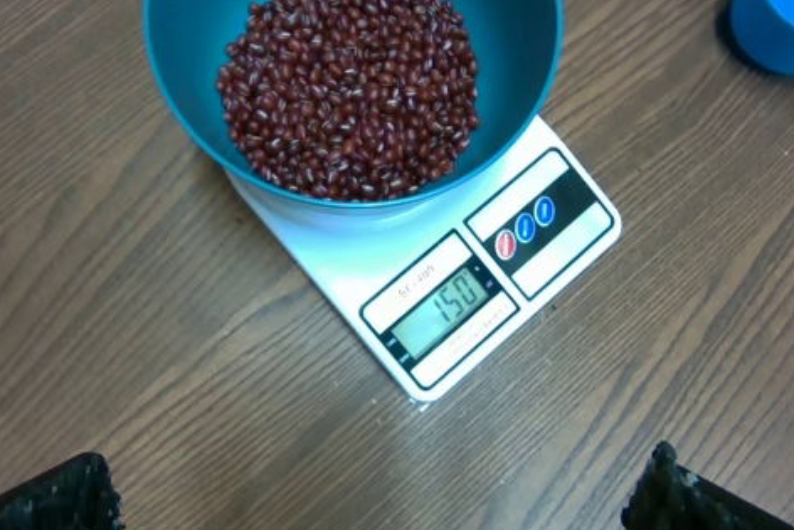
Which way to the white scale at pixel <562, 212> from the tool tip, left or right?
right

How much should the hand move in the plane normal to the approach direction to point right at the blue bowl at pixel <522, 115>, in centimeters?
5.7 to the right and 3.9 up

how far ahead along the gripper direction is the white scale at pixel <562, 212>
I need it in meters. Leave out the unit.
0.214

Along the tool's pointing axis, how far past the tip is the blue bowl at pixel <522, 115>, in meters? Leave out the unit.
0.164

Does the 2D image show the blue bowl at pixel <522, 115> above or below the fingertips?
above

